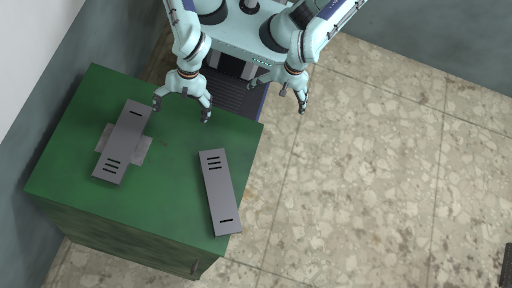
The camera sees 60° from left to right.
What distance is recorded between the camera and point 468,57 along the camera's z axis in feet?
9.958

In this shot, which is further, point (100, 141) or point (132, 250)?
point (132, 250)

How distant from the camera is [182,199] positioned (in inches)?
57.28

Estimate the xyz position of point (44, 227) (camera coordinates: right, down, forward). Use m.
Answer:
(-0.890, 0.352, 1.851)

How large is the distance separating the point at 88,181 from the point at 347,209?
166.0cm

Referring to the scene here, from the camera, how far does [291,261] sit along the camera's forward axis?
2441 mm

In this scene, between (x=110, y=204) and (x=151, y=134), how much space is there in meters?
0.274

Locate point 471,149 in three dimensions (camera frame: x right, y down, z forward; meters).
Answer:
(1.476, 0.038, 3.012)

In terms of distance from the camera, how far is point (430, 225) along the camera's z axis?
2720 millimetres

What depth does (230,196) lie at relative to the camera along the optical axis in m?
1.456

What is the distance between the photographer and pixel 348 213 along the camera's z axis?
8.619 feet

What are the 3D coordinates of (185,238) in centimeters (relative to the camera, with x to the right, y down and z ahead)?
(-22.6, 30.3, 140.9)

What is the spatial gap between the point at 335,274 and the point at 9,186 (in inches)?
68.74

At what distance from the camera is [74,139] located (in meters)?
1.450

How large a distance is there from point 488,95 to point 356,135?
3.831 feet

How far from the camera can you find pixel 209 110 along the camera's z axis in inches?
51.14

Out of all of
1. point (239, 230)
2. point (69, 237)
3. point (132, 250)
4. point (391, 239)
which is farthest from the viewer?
point (391, 239)

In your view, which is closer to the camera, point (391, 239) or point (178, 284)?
point (178, 284)

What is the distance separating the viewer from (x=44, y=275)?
2.112 m

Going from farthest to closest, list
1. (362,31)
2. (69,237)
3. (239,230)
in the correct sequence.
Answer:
(362,31)
(69,237)
(239,230)

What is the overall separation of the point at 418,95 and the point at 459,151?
0.471 metres

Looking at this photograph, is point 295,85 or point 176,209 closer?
point 295,85

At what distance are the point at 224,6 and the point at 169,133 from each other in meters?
0.583
